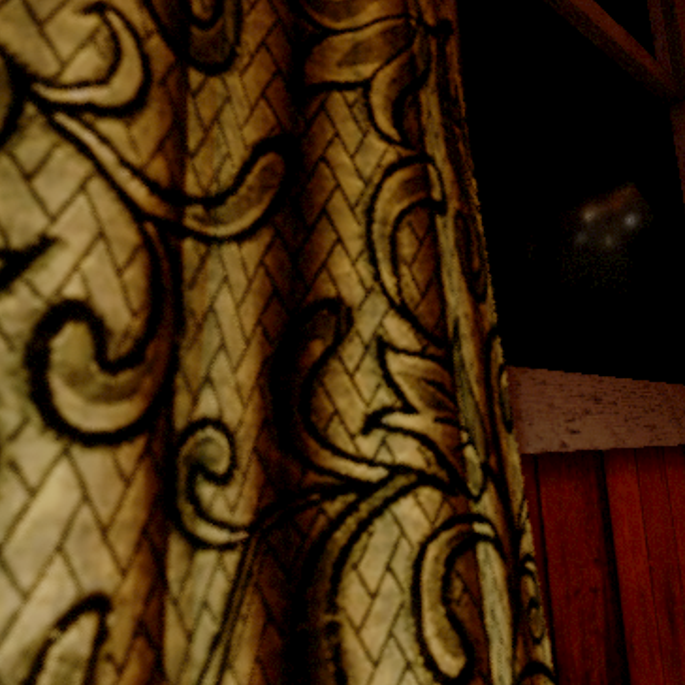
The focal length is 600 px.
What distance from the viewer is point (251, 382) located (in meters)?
0.36

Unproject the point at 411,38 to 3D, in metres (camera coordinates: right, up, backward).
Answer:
(0.05, 0.23, -0.44)

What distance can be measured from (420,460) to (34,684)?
221 millimetres

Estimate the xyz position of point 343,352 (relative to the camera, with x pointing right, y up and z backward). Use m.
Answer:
(0.00, -0.01, -0.39)

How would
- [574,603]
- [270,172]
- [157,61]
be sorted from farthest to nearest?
[574,603] > [270,172] > [157,61]

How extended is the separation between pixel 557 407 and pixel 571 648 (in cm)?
29

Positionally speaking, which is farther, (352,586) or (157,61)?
(352,586)

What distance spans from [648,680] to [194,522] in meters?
0.79

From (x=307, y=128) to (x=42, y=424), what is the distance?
9.6 inches

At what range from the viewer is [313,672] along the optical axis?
13.8 inches

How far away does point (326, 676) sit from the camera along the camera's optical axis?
35 cm

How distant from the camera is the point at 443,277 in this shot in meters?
0.41

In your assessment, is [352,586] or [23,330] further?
[352,586]

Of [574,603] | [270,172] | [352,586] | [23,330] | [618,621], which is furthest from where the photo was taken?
[618,621]

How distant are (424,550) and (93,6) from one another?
0.34 meters

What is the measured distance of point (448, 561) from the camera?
1.24 ft

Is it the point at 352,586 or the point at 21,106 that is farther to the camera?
the point at 352,586

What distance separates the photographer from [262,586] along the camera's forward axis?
35 centimetres

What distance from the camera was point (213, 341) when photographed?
338 mm

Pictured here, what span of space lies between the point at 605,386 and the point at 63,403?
29.3 inches

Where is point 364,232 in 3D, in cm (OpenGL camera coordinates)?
(2, 7, -40)

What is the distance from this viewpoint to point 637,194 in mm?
1147

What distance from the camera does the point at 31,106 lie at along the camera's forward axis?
0.28 metres
